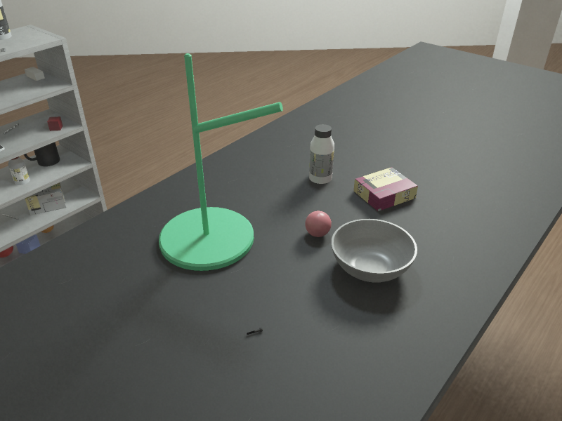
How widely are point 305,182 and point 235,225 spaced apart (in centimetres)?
19.5

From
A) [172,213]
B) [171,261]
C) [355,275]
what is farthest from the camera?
[172,213]

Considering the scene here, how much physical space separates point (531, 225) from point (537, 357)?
934 mm

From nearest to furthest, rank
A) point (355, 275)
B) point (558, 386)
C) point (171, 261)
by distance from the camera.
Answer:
point (355, 275) < point (171, 261) < point (558, 386)

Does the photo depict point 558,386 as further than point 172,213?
Yes

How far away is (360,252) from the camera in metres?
0.82

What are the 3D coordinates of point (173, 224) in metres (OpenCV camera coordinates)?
(-0.177, 0.024, 0.861)

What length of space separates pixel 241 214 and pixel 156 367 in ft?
1.09

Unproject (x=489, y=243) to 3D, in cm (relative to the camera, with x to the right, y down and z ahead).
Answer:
(33.9, 5.3, 84.7)

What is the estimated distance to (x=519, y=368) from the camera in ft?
5.22

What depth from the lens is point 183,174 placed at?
1.01 metres

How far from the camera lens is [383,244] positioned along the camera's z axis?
822mm

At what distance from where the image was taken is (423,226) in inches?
34.68

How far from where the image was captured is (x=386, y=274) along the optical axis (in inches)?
28.49

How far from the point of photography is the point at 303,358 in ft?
2.17

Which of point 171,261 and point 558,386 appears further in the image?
point 558,386

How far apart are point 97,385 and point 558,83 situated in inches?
52.84

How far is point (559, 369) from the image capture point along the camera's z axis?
5.206ft

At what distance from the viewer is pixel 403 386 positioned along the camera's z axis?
2.057 ft

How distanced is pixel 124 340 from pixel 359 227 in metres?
0.39

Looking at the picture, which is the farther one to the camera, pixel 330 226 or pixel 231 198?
pixel 231 198

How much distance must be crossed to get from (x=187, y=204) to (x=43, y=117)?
123.9cm

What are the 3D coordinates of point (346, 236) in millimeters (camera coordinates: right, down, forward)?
(103, 41, 817)
